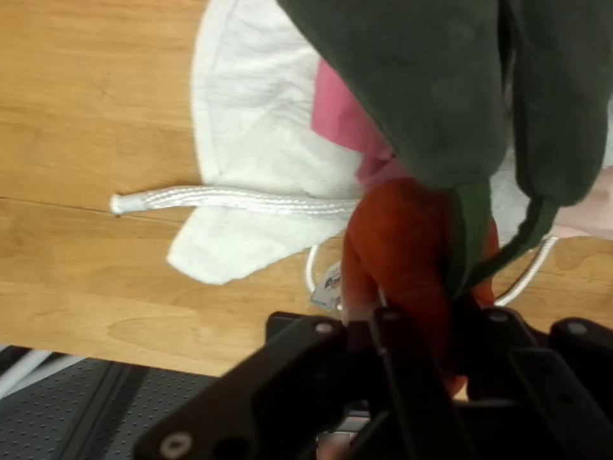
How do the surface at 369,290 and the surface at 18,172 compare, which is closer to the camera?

surface at 369,290

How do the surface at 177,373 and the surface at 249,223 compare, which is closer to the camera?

surface at 249,223

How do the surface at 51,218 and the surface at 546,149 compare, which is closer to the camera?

surface at 546,149

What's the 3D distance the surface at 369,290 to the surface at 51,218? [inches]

13

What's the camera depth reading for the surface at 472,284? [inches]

5

